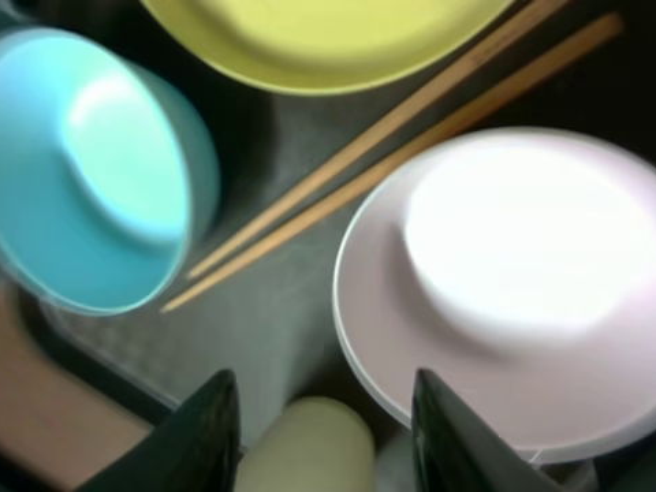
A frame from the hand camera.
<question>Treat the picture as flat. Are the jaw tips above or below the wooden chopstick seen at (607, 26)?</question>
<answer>below</answer>
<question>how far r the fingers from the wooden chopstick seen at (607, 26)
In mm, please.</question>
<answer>163</answer>
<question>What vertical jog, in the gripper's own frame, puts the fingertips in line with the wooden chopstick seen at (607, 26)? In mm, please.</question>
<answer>77 up</answer>
